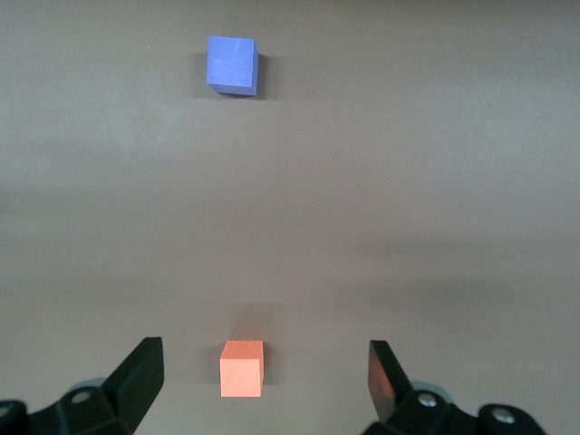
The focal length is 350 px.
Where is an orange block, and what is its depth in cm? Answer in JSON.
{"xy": [242, 355], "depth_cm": 54.0}
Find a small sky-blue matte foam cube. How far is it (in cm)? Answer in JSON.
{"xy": [232, 56], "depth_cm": 45.7}
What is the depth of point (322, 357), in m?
0.59
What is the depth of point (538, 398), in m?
0.60
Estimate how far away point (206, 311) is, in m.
0.57
